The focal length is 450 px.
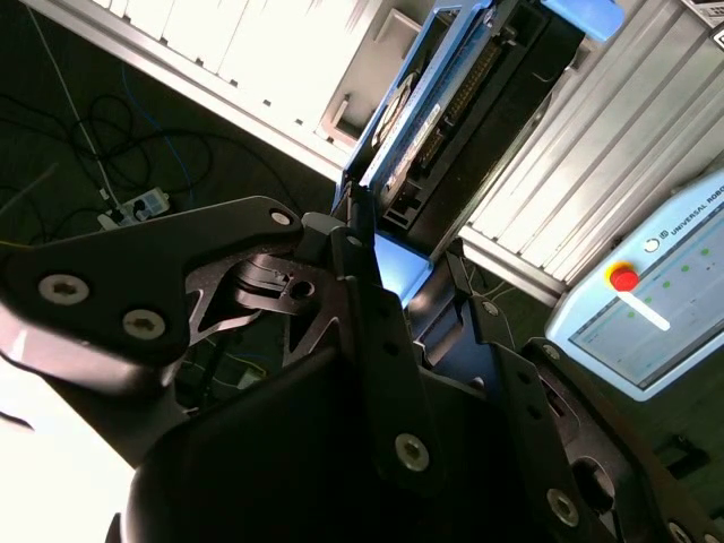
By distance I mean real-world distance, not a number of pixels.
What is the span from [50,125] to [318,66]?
121.2 centimetres

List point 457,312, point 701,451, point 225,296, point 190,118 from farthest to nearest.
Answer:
1. point 701,451
2. point 190,118
3. point 457,312
4. point 225,296

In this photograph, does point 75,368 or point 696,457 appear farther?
point 696,457

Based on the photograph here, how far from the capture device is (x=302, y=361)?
8.1 centimetres

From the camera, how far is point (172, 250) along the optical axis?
8.3cm

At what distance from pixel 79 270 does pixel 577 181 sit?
55.9cm

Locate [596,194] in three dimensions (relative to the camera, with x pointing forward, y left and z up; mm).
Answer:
(536, -285, 91)

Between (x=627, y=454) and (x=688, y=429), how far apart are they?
2.298 meters

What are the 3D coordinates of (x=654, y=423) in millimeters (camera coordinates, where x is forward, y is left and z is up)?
(1849, -1229, -645)

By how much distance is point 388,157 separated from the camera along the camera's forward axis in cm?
15.2

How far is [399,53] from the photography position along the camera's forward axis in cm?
45.5

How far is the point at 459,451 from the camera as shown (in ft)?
0.259

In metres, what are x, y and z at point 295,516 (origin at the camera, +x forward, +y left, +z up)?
(0.056, 0.008, -0.031)

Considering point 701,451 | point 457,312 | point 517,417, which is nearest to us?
point 517,417

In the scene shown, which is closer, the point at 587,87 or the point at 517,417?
the point at 517,417

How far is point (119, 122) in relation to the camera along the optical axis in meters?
1.296

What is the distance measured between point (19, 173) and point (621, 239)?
63.21 inches

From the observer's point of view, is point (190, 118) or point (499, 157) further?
point (190, 118)

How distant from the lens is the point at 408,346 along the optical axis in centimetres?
8.8

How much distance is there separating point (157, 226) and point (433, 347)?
3.18 inches

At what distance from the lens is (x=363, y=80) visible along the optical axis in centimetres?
47.1

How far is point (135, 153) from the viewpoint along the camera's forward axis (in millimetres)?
1334

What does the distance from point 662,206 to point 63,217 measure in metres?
1.581
